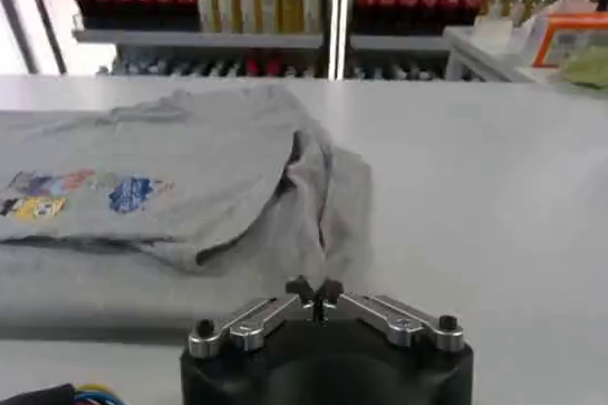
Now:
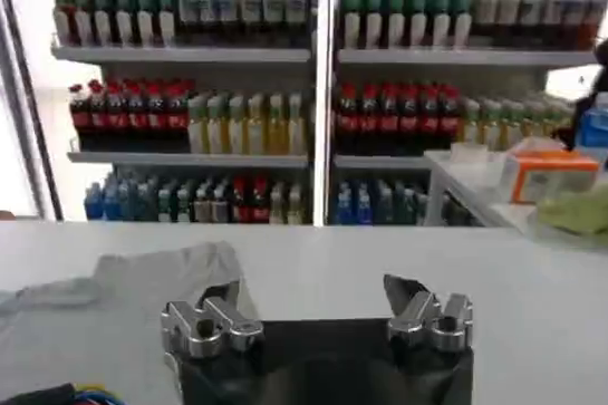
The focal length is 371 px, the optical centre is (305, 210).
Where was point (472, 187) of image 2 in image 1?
[495, 55]
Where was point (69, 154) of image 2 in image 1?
[74, 32]
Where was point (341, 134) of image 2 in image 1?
[359, 10]
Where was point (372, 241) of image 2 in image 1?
[403, 90]
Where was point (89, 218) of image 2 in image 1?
hidden
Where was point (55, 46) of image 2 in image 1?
out of view
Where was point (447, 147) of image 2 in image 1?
[470, 23]
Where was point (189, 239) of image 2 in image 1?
[229, 86]
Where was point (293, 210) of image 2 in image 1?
hidden
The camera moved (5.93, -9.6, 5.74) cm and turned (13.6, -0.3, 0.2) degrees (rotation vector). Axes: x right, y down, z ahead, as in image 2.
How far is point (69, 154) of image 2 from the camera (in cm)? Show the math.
Same point in image 1: (74, 32)
Lens distortion: small
Without the rotation = (74, 32) rotated by (-13.6, 0.3, -0.2) degrees = (94, 132)
Shift in x = 94 − 69 = 25 px
Pixels from centre = 94 − 305 = -211 px
Depth = (focal length × move right − pixels from centre × move ahead) ÷ shift = (371 × 5.93 − (-211) × 5.74) ÷ 25 = (2200.03 − (-1211.14)) ÷ 25 = 3411.17 ÷ 25 = 136.4 cm
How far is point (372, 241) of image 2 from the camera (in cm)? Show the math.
Same point in image 1: (403, 90)
Lens distortion: small
Without the rotation = (403, 90) rotated by (-13.6, 0.3, -0.2) degrees = (400, 182)
Shift in y = 182 − 241 = -59 px
Pixels from centre = 182 − 210 = -28 px
Depth = (focal length × move down − pixels from centre × move ahead) ÷ shift = (371 × (-9.6) − (-28) × 5.74) ÷ (-59) = (-3561.6 − (-160.72)) ÷ (-59) = -3400.88 ÷ (-59) = 57.6 cm
